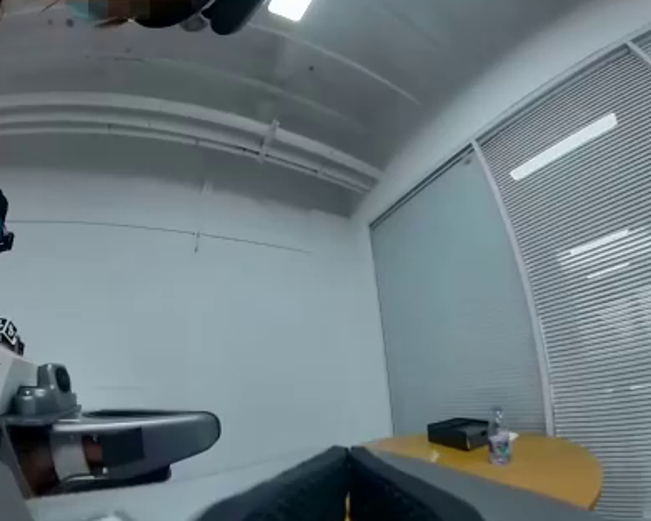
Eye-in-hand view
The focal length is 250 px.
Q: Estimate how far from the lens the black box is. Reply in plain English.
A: Measured from the camera, the black box is 0.75 m away.
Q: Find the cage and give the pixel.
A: I can't see the cage here.
